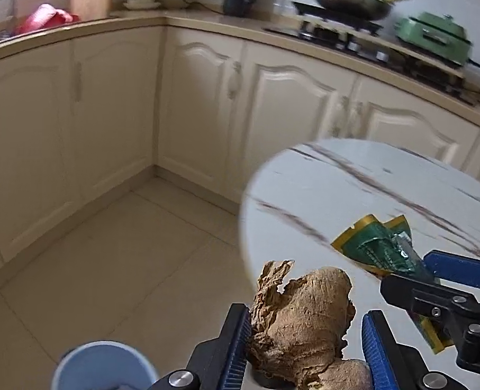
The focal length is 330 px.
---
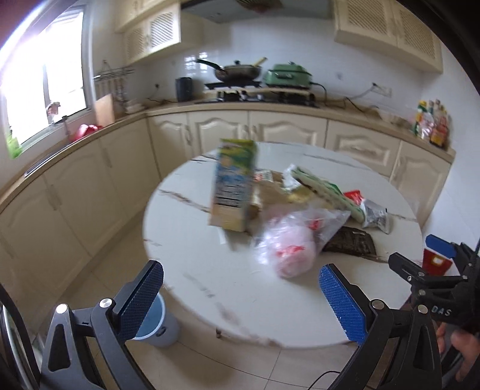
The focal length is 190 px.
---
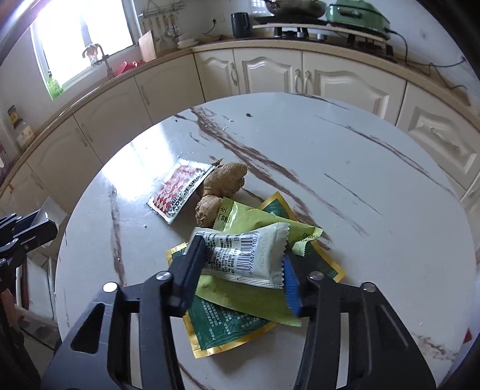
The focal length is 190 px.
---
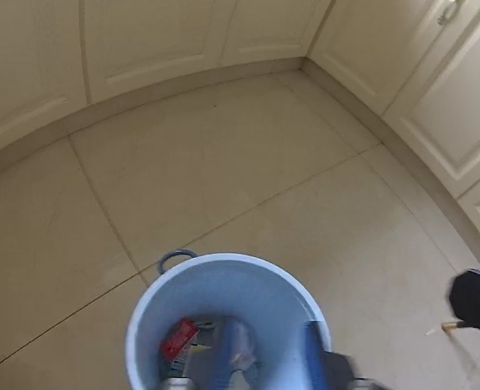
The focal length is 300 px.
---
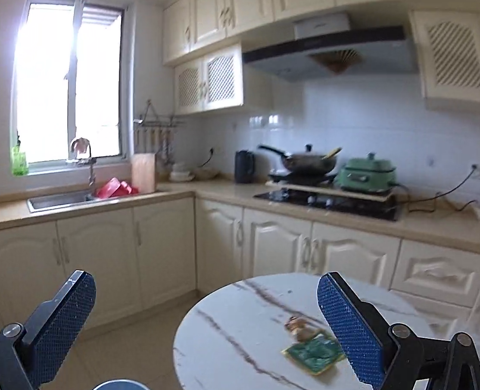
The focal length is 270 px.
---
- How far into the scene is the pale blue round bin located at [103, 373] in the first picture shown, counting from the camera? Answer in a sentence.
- I'd say 68.4 centimeters.
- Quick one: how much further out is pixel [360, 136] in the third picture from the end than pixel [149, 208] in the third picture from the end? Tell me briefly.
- Approximately 3.4 centimeters.
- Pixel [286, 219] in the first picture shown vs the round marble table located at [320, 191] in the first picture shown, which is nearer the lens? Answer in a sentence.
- Pixel [286, 219] in the first picture shown is closer.
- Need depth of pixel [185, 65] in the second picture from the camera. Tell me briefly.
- About 131.9 centimeters.
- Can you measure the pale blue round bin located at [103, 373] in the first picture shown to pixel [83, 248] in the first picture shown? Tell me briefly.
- Looks like 67.1 centimeters.
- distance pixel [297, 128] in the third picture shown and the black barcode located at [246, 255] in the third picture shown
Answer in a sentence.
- I'd say 19.9 centimeters.
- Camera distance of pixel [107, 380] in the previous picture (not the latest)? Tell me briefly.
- Around 49.8 centimeters.
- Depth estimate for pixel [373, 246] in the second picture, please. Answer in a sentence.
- That's 24.5 centimeters.
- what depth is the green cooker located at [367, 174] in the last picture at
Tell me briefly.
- 102.6 centimeters.
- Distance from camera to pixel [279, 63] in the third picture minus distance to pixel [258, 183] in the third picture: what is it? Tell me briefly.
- By about 45.4 centimeters.
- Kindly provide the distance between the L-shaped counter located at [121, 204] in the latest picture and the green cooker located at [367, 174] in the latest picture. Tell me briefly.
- Straight line: 117.0 centimeters.
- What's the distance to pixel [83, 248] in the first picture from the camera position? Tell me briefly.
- Depth: 124.9 centimeters.
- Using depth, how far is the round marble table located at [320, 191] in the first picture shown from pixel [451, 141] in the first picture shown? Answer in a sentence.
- My estimate is 67.6 centimeters.
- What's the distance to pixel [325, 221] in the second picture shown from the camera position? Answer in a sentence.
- The camera is 24.1 centimeters from pixel [325, 221] in the second picture shown.
